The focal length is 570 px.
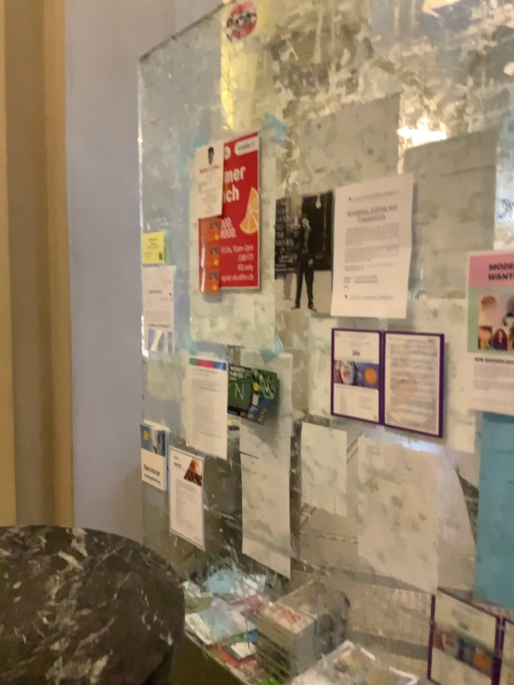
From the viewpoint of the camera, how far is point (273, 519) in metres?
1.58

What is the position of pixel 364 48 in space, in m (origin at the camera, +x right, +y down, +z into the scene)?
(0.23, -0.62, 1.24)

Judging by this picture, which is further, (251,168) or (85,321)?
(85,321)

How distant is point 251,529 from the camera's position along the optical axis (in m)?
1.67

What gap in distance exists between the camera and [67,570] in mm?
951

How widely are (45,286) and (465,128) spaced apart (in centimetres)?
196

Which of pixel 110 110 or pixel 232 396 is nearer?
pixel 232 396

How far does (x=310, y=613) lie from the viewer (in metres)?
1.73

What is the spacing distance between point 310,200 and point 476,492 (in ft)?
2.47

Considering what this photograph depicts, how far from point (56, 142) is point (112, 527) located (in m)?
1.75

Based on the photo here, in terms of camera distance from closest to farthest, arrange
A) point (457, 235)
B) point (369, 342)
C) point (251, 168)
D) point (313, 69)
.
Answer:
point (457, 235)
point (369, 342)
point (313, 69)
point (251, 168)

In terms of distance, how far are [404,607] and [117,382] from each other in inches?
66.8

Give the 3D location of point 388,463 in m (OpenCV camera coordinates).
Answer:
(0.29, 0.29, 1.27)

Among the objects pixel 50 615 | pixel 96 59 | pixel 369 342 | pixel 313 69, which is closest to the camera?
pixel 50 615

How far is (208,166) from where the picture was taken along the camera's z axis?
1.73 m

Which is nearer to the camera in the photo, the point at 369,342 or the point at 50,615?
the point at 50,615

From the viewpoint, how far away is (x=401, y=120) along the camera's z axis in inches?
47.3

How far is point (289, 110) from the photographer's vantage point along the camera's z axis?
1450mm

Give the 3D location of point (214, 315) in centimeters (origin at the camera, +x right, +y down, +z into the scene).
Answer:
(-13, -6, 176)

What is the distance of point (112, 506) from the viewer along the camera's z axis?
2654 millimetres

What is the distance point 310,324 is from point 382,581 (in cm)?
62

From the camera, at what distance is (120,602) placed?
854mm

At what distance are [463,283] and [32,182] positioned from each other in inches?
80.4
